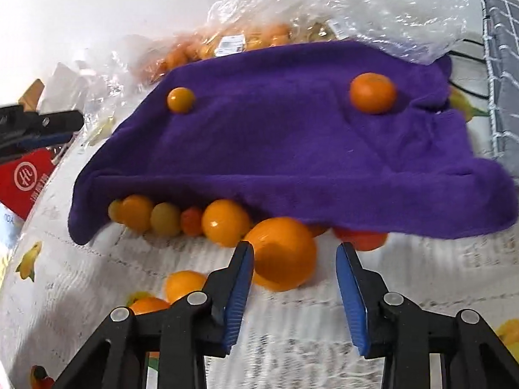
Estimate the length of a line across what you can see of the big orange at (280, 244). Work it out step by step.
Real size: about 4.0 cm
Edges: (274, 217), (291, 289)
Size in the image = sqrt((291 - 274)^2 + (289 - 217)^2) = 74 px
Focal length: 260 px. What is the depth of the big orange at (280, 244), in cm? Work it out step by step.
Distance = focal length * real size / size in the image = 260 * 4.0 / 74 = 14.1 cm
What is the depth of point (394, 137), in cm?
19.8
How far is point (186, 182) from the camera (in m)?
0.170
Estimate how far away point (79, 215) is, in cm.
18.4
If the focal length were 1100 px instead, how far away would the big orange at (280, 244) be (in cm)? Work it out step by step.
Distance = focal length * real size / size in the image = 1100 * 4.0 / 74 = 59.5 cm
